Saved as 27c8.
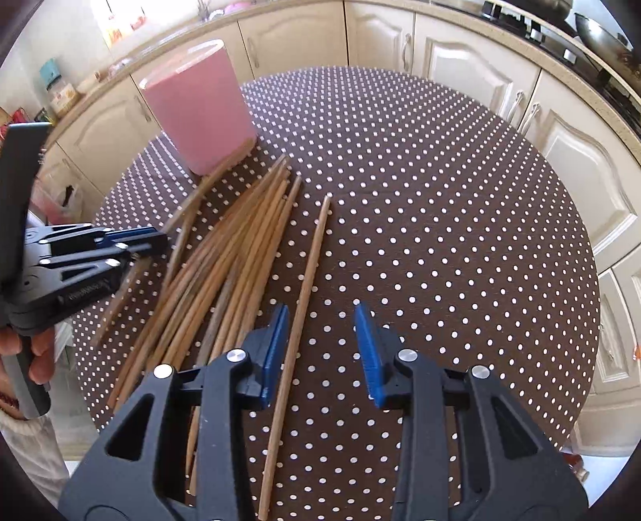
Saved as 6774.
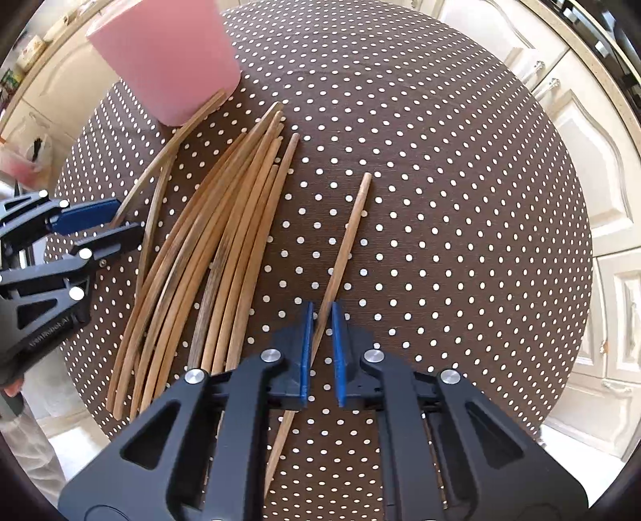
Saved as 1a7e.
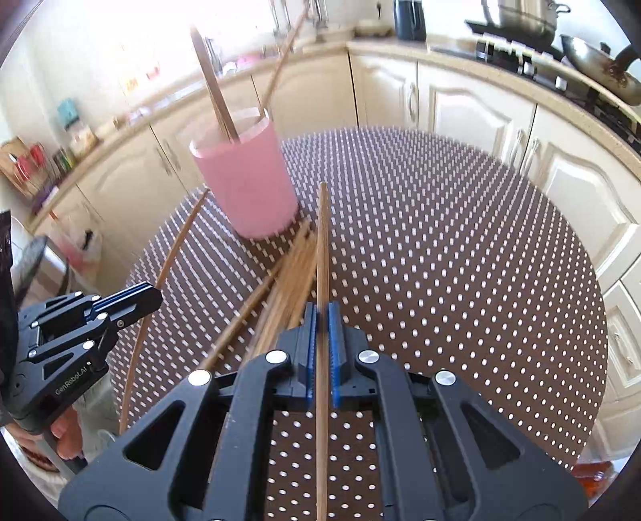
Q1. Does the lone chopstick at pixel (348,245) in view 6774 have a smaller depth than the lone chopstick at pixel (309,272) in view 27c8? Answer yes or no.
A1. Yes

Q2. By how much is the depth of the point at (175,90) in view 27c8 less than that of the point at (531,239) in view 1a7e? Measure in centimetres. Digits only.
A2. 2.7

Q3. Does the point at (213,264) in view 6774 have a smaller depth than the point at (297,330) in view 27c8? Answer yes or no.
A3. Yes

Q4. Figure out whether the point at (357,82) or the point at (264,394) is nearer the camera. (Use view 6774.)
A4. point at (264,394)

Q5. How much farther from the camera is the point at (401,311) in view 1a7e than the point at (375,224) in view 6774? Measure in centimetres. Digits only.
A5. 4.7

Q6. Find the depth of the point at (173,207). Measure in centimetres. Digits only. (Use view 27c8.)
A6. 22.9

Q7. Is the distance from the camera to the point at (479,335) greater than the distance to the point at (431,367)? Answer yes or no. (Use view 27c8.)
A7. Yes

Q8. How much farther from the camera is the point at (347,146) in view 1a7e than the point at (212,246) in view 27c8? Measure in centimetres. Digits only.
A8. 13.9

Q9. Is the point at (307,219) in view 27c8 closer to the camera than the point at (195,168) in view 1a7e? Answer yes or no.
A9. Yes

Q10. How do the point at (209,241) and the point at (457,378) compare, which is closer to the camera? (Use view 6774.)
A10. point at (457,378)

